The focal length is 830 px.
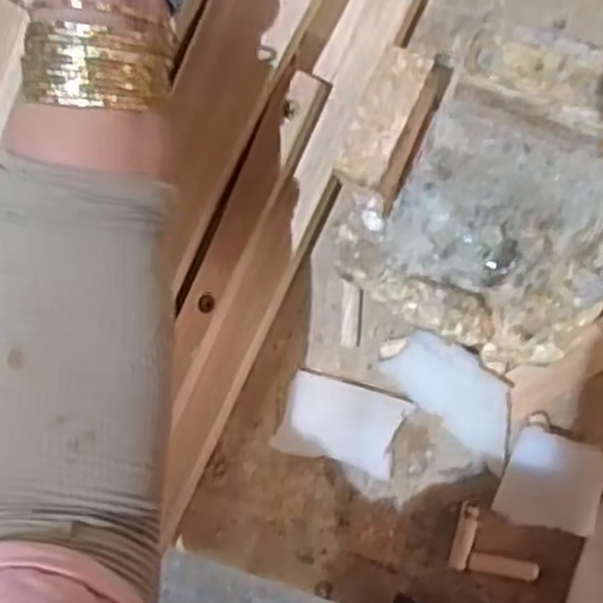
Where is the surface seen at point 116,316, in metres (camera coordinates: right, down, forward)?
(-0.070, 0.007, 0.321)

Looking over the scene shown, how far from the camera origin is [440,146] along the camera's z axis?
0.369m

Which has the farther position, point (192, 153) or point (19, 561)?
point (192, 153)

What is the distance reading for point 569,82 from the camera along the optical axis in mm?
320

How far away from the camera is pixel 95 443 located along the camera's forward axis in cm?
31.1

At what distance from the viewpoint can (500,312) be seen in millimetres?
352

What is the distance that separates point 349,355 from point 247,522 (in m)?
0.119

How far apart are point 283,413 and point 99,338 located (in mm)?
193

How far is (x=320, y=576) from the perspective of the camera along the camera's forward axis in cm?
48.2

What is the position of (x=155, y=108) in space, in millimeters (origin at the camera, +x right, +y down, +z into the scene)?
(-55, -71, 330)

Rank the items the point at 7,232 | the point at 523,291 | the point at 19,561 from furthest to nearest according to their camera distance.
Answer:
1. the point at 523,291
2. the point at 7,232
3. the point at 19,561

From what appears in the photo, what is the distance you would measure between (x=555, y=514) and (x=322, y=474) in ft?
0.446

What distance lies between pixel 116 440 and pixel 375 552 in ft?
0.713

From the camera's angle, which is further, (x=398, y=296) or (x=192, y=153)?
(x=192, y=153)

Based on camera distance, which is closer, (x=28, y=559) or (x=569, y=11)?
(x=28, y=559)

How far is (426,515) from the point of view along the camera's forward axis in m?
0.473

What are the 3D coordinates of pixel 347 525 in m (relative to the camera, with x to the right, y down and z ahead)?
(0.027, 0.133, 0.479)

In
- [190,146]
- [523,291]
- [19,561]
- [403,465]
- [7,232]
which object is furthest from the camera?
[403,465]

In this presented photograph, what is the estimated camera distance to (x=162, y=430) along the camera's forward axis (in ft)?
1.108

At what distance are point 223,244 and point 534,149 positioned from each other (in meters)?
0.171

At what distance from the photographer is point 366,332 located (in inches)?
19.20

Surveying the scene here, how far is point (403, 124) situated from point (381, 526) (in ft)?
0.797

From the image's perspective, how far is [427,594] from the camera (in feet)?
1.537
